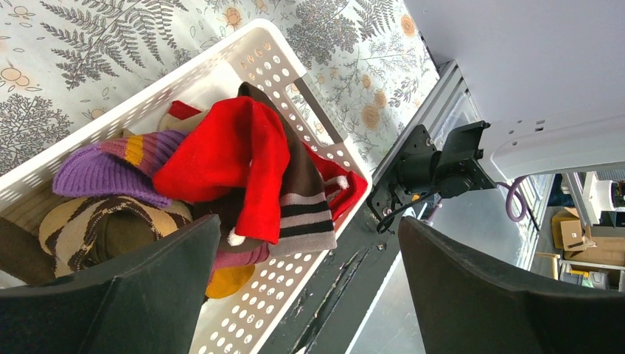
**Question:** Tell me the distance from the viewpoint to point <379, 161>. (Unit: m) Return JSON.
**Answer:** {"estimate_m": 0.499}

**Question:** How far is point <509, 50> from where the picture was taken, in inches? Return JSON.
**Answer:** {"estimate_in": 23.9}

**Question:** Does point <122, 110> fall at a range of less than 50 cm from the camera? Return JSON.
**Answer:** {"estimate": true}

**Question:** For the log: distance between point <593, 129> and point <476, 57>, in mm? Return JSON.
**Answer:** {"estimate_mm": 401}

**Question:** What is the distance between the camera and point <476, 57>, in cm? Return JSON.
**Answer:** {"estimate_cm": 64.8}

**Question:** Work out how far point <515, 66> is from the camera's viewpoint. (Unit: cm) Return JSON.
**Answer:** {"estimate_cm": 62.0}

